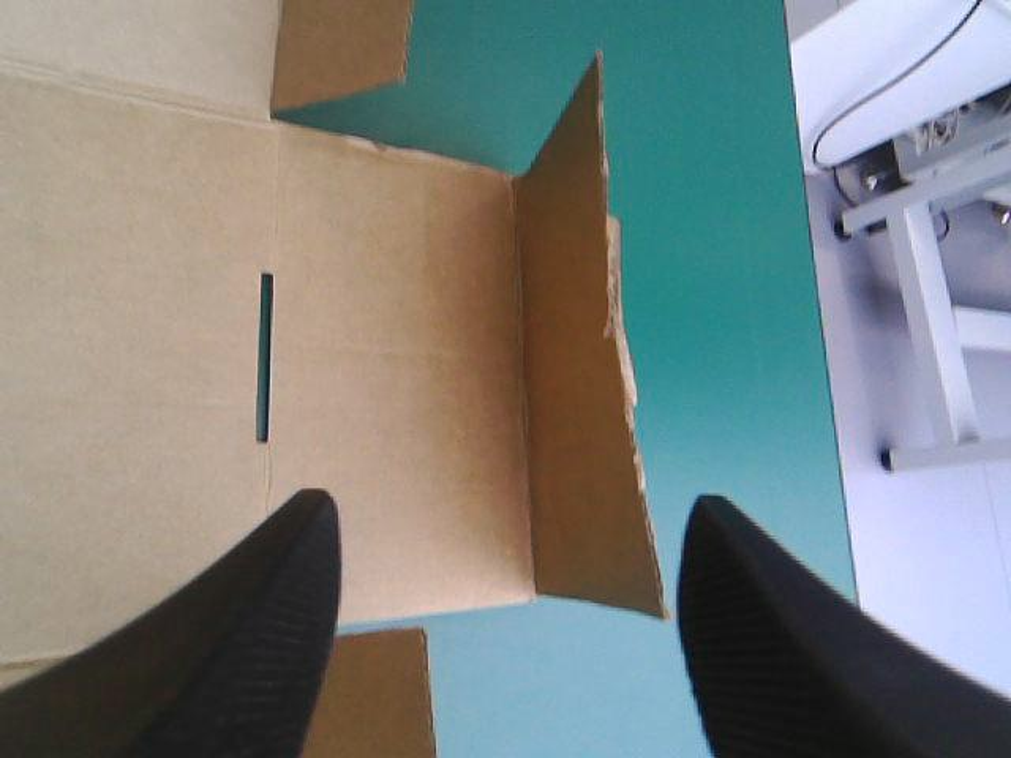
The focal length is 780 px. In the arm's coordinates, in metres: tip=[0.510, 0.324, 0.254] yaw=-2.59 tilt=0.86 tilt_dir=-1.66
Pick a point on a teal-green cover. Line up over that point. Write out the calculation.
Teal-green cover: pixel (548, 678)
Where the gripper would land: (222, 560)
Offset right in the picture ~ 0.121 m
Offset up in the picture ~ -0.038 m
Picture right, in the arm's axes = (cos(yaw), sin(yaw)) = (cos(-2.59), sin(-2.59)) = (-0.852, -0.524)
Picture up, in the arm's axes = (-sin(yaw), cos(yaw)) = (0.524, -0.852)
Move = offset right * picture right + offset up * picture up = 0.121 * (-0.852, -0.524) + (-0.038) * (0.524, -0.852) = (-0.123, -0.031) m
New position = tip + move = (0.510, 0.324) + (-0.123, -0.031) = (0.387, 0.293) m
Distance to move = sqrt((-0.123)**2 + (-0.031)**2) = 0.127 m
Lined up before the move (within 0.02 m)? 0.127 >= 0.02, so no
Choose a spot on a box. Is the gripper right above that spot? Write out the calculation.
Box: pixel (261, 308)
Where the gripper would land: (222, 560)
Offset right in the picture ~ 0.003 m
Offset up in the picture ~ 0.083 m
Picture right, in the arm's axes = (cos(yaw), sin(yaw)) = (cos(-2.59), sin(-2.59)) = (-0.852, -0.524)
Picture up, in the arm's axes = (-sin(yaw), cos(yaw)) = (0.524, -0.852)
Move = offset right * picture right + offset up * picture up = 0.003 * (-0.852, -0.524) + 0.083 * (0.524, -0.852) = (0.041, -0.072) m
New position = tip + move = (0.510, 0.324) + (0.041, -0.072) = (0.551, 0.252) m
Distance to move = sqrt(0.041**2 + (-0.072)**2) = 0.083 m
Lined up (within 0.02 m)? 0.083 >= 0.02, so no
